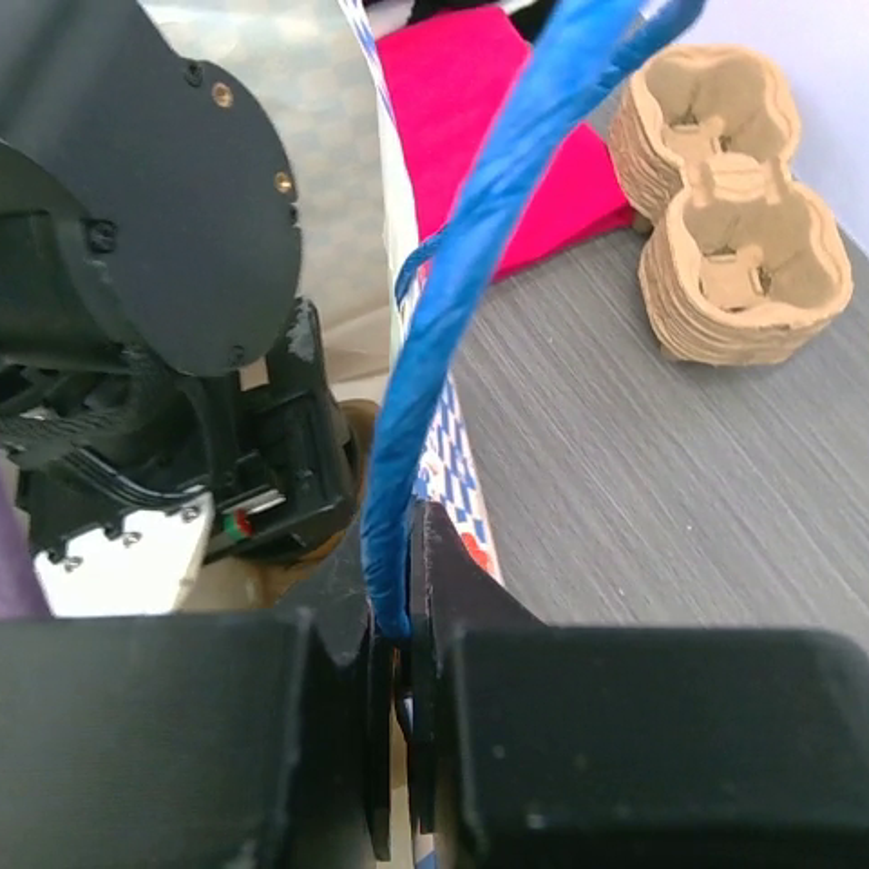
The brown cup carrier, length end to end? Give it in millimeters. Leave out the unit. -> 219
